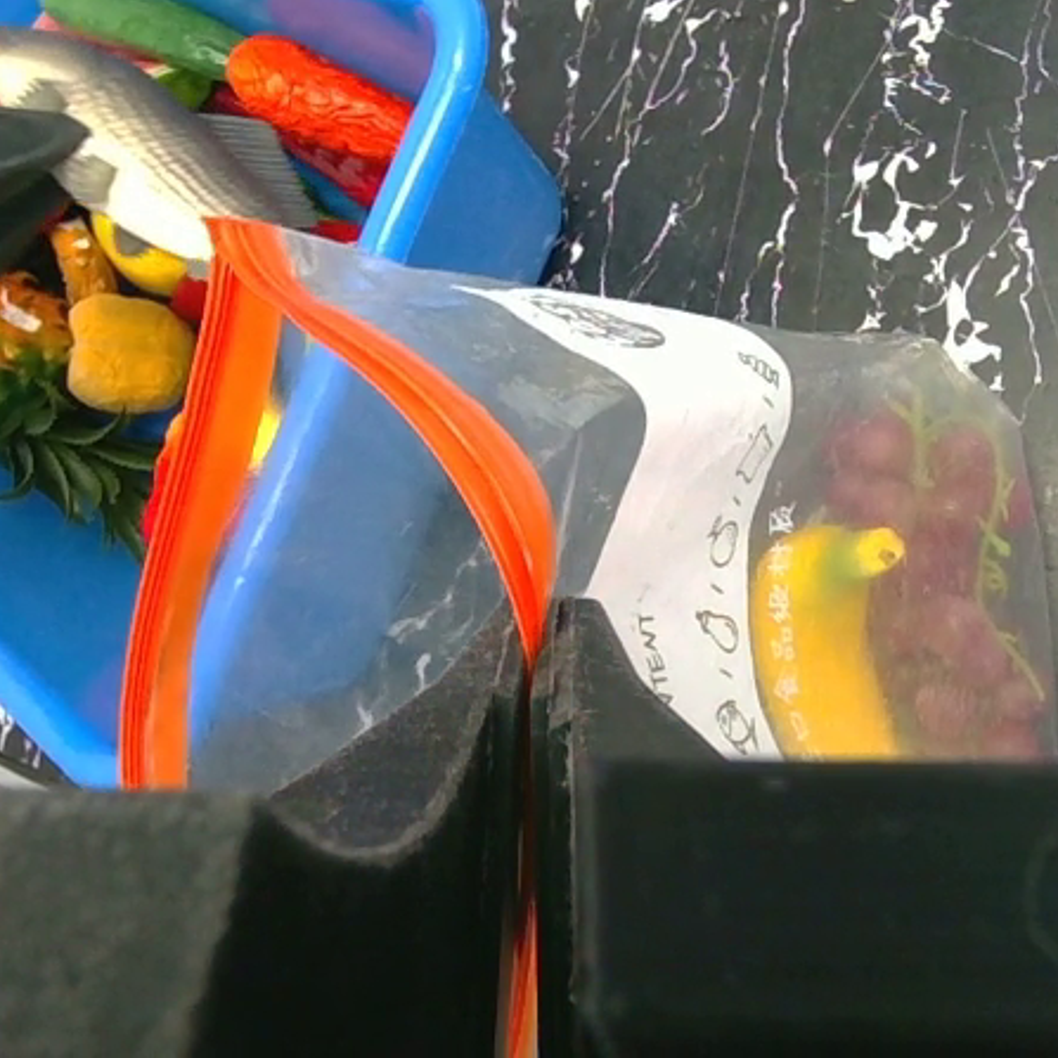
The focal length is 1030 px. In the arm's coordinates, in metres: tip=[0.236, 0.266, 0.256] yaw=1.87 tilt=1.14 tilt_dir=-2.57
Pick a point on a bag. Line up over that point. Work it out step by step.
Bag: pixel (744, 479)
Going straight down, the gripper lands at: (910, 658)
Offset right in the picture ≈ 0.014 m (measured in the arm's xy plane; from this camera angle, the point appears left of the landing spot)
Offset up in the picture ≈ 0.028 m
Picture right, in the arm's axes = (cos(yaw), sin(yaw)) = (cos(1.87), sin(1.87)) = (-0.295, 0.956)
Picture up, in the arm's axes = (-sin(yaw), cos(yaw)) = (-0.956, -0.295)
Move = offset right × picture right + offset up × picture up = 0.014 × (-0.295, 0.956) + 0.028 × (-0.956, -0.295) = (-0.031, 0.005) m
Goal = tip + move = (0.236, 0.266) + (-0.031, 0.005) = (0.205, 0.271) m
Length of the move = √((-0.031)² + 0.005²) = 0.031 m
Lined up before the move (within 0.02 m)? 0.031 ≥ 0.02, so no
